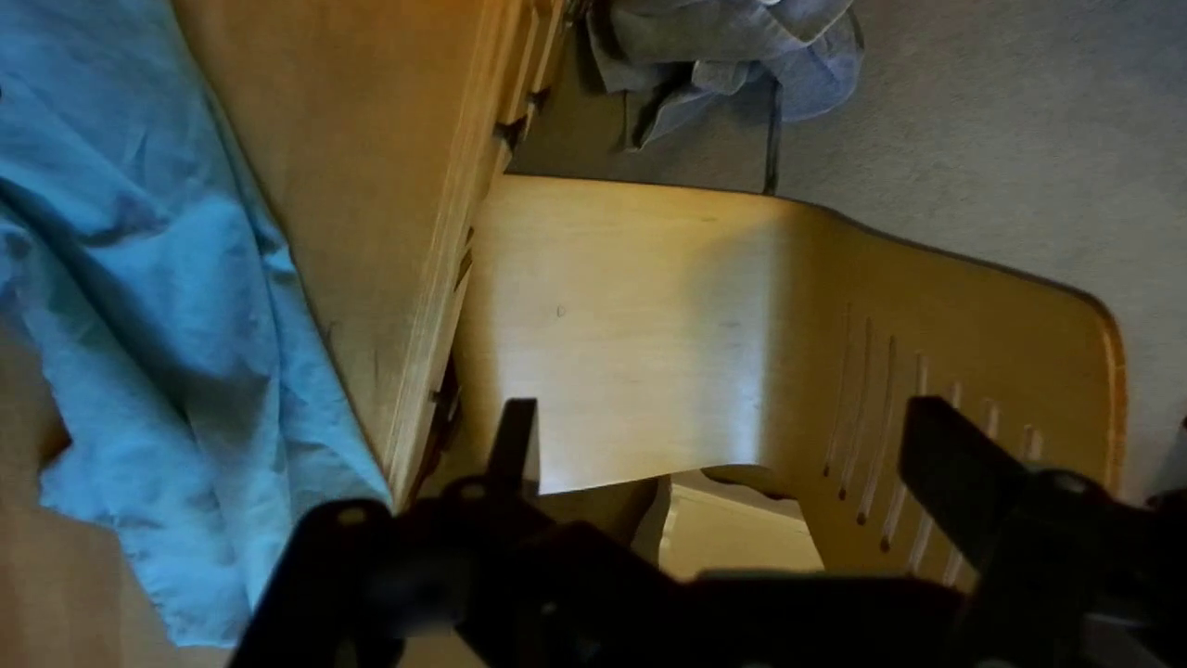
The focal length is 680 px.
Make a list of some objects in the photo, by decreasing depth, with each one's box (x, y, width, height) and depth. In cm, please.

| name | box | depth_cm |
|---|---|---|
| gray cloth | [587, 0, 276, 147] | 91.3 |
| wooden chair | [454, 176, 671, 408] | 80.6 |
| blue cloth | [0, 0, 390, 646] | 41.6 |

